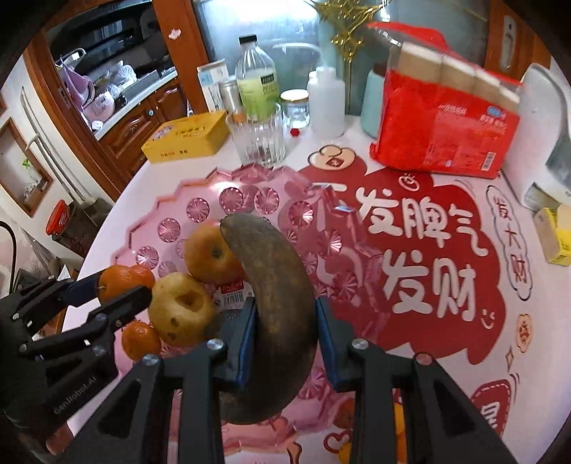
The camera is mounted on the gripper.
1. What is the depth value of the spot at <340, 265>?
approximately 184 mm
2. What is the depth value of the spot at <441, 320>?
approximately 184 mm
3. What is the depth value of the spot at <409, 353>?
approximately 175 mm
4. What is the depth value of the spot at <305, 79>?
approximately 353 mm
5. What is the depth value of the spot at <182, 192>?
approximately 232 mm
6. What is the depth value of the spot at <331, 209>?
approximately 193 mm
